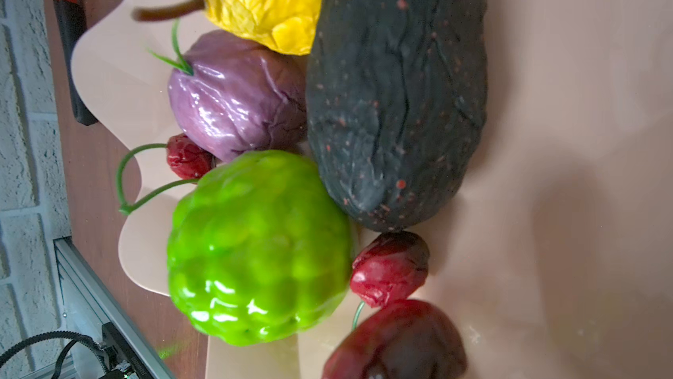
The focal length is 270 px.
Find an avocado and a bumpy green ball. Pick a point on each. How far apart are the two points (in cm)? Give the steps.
Avocado: at (398, 57), depth ≈ 6.6 cm
Bumpy green ball: at (260, 245), depth ≈ 8.5 cm
Offset across the image ≈ 6.1 cm
Depth offset = 8.5 - 6.6 = 1.9 cm
Straight-line distance = sqrt(offset across the image^2 + depth offset^2) = sqrt(6.1^2 + 1.9^2) = 6.4 cm
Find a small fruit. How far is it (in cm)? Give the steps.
Position in the image: (390, 267)
Edge pixels: (369, 244), (412, 292)
Apparent size = sqrt((412 - 369)^2 + (292 - 244)^2) = 64 px
Actual size ≈ 2.2 cm
Distance from the camera = focal length * actual size / apparent size = 270 * 2.2 / 64 = 9.3 cm
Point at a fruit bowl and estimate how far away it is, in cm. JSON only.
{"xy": [620, 65], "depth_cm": 8.0}
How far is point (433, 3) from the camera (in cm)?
6.4
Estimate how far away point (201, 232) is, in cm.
8.7
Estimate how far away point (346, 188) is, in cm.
8.0
